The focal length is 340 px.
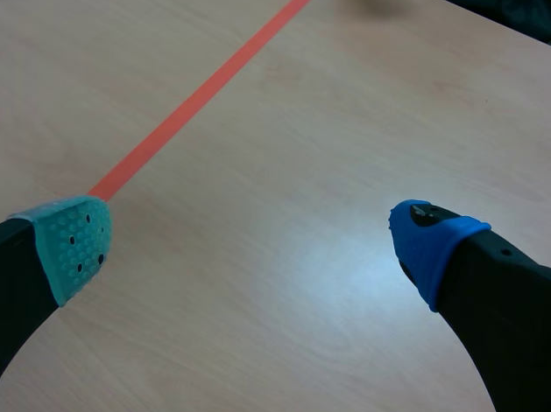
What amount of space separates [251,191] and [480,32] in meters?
0.420

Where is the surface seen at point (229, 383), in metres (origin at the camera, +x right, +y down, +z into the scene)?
(-0.034, 0.132, 0.253)

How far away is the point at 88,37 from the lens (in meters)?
0.399

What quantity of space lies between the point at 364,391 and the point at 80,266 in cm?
24.0

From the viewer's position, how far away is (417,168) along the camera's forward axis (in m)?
0.359

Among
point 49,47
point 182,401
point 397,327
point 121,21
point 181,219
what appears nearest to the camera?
point 182,401

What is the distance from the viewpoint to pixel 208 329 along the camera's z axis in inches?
10.59

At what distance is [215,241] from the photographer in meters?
0.302

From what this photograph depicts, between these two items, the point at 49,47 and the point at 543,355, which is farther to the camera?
the point at 49,47

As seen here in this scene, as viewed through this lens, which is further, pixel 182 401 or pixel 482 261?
pixel 182 401

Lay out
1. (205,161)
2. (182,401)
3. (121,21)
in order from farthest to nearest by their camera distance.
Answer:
(121,21), (205,161), (182,401)

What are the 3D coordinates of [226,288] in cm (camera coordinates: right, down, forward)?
(-4.0, 6.8, 28.5)

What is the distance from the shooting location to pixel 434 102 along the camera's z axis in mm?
406

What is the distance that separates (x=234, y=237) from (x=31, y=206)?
18.0 centimetres

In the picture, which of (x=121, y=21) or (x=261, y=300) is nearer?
(x=261, y=300)

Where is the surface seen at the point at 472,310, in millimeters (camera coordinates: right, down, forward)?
(47, 25, 80)

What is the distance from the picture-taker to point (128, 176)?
0.323 m

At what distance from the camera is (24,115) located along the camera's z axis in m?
0.342

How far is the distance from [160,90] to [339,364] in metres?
0.324

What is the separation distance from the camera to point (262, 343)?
0.268 m

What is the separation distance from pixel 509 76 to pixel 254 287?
43.4cm

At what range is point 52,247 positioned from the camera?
0.275ft

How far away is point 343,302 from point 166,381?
0.149 metres
